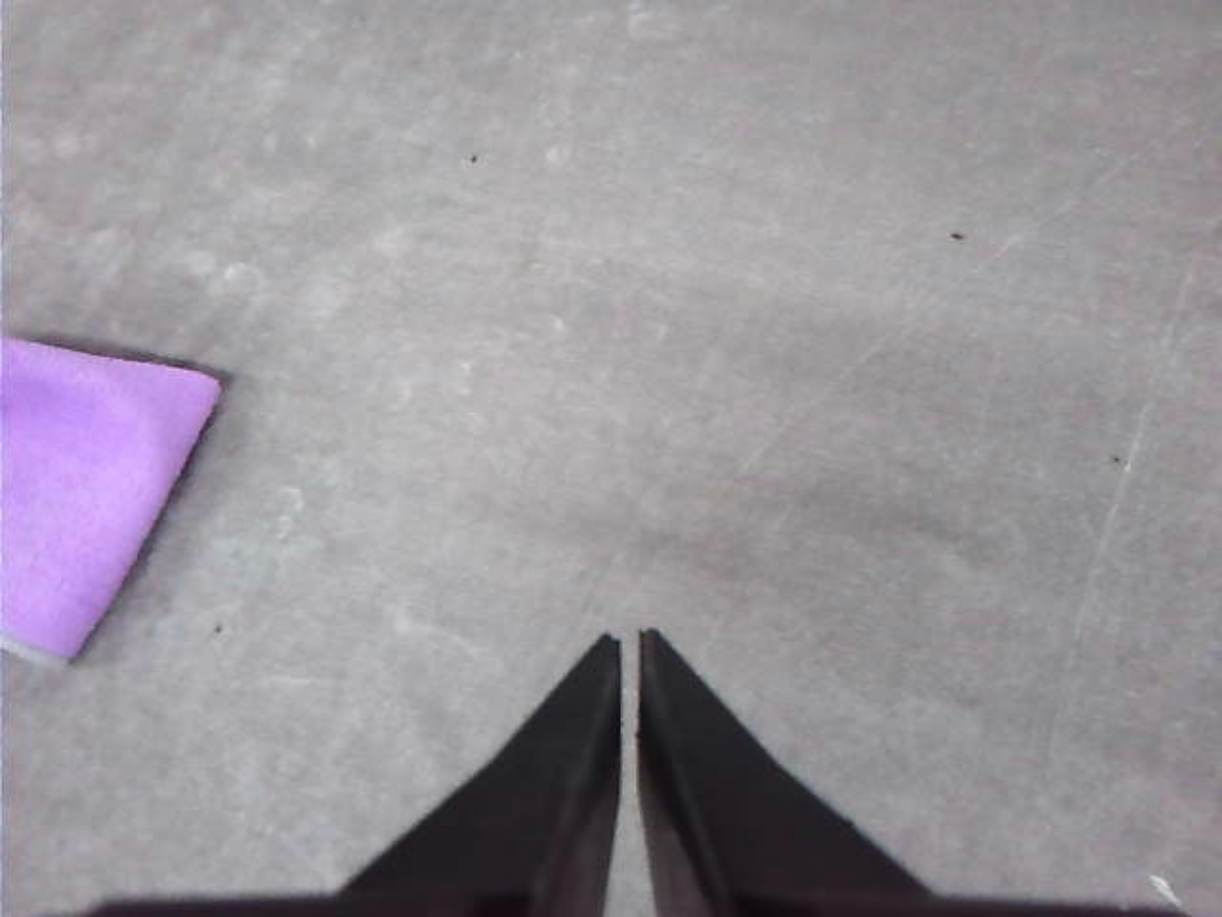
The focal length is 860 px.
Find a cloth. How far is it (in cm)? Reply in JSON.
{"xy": [100, 430], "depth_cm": 34.7}
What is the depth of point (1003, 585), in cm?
32.4
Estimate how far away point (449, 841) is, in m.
0.07
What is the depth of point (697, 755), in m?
0.09
